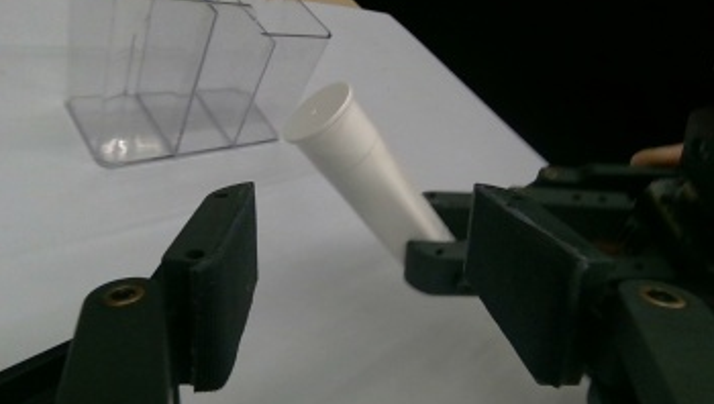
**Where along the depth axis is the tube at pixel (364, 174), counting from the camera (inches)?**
Close to 5.9 in.

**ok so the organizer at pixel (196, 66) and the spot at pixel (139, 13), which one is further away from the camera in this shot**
Probably the organizer at pixel (196, 66).

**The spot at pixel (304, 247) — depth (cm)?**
Somewhere near 26.5 cm.

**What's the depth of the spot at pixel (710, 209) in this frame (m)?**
I'd say 0.166 m.

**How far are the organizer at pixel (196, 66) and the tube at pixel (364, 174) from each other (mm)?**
Around 123 mm.

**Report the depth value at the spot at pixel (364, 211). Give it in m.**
Roughly 0.159 m.

